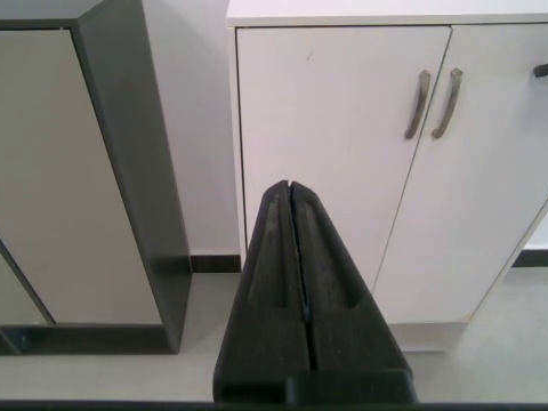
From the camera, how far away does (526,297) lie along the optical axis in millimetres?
994

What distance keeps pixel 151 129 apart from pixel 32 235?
0.877ft

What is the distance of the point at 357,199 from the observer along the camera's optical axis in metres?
0.56

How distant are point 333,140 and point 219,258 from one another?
23.89 inches

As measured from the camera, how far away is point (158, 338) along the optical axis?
807 millimetres

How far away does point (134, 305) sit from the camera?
72.0 cm

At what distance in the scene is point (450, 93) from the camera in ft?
1.50

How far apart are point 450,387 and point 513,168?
0.55 meters

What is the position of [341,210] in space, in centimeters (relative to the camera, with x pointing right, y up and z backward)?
(10.3, -0.8, -57.3)

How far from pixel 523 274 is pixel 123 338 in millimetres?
1057

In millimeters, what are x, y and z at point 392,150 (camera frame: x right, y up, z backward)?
(159, 74, -508)

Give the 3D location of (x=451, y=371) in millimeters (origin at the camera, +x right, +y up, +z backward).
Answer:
(406, -380, -853)

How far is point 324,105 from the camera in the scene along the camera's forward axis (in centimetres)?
46.5

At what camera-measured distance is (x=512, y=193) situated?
565 mm

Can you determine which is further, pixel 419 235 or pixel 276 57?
pixel 419 235

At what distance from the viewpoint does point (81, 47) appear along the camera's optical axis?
41.3 centimetres

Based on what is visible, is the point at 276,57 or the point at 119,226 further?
the point at 119,226

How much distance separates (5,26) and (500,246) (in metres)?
0.77

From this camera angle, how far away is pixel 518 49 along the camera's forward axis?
16.79 inches

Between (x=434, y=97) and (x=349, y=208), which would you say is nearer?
(x=434, y=97)

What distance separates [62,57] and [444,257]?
644mm
